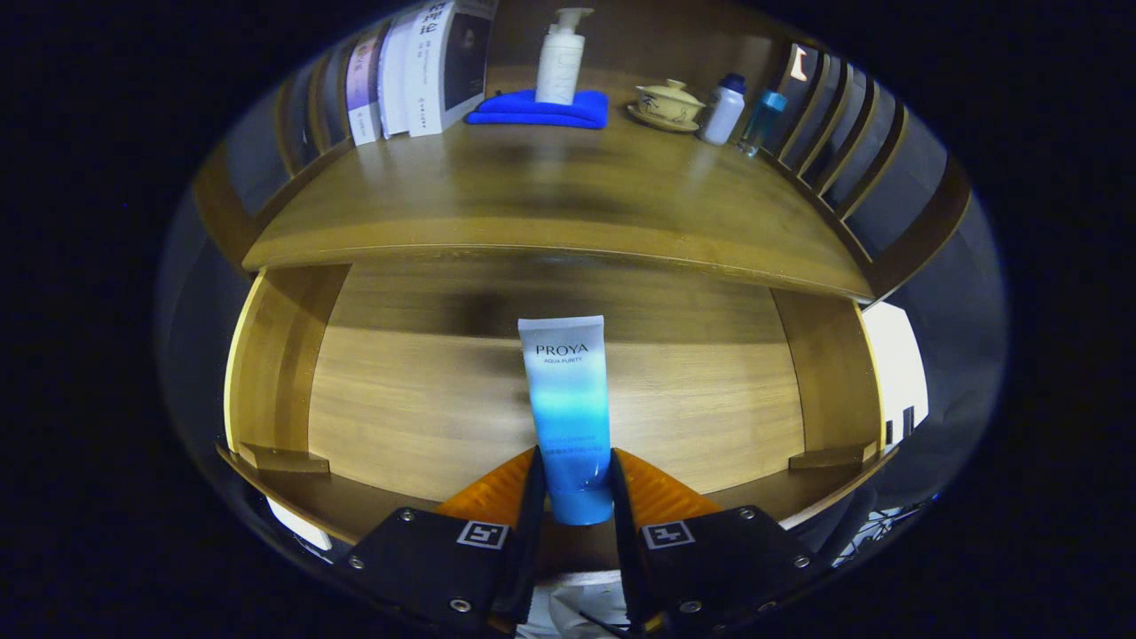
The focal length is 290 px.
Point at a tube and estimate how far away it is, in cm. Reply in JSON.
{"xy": [568, 408], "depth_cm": 11.8}
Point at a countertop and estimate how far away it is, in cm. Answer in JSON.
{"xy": [550, 195], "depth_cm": 14.9}
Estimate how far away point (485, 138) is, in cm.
18.3
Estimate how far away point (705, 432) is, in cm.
20.4
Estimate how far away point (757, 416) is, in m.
0.22
